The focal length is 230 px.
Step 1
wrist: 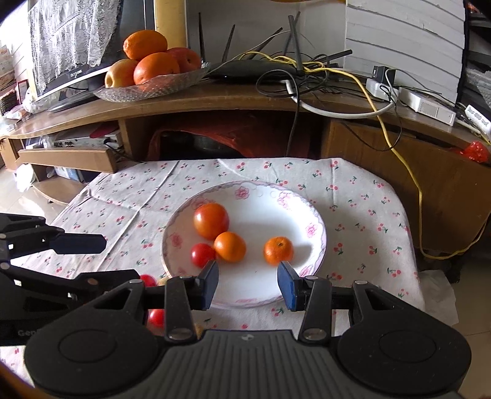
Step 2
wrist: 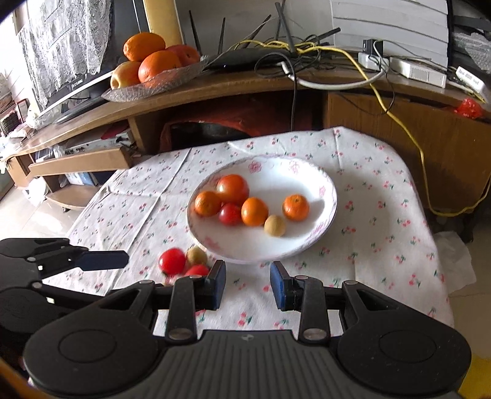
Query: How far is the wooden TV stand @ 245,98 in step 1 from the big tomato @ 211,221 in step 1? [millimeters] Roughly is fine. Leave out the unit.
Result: 198
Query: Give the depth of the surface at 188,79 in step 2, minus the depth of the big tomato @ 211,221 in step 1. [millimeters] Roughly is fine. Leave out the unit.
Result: 121
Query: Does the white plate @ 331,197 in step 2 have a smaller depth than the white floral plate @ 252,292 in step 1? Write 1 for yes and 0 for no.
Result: 0
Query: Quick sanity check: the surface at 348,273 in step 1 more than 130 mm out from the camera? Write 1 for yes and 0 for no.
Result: 1
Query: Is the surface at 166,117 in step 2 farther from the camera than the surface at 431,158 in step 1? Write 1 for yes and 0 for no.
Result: 1
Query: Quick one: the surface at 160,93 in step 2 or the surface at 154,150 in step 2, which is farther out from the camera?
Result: surface at 154,150 in step 2
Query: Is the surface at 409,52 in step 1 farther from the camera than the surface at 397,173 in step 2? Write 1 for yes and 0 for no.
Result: 1
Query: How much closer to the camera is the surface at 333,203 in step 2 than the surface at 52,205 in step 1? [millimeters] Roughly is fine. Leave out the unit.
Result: 526
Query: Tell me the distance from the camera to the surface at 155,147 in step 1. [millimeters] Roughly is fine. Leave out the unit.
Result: 457
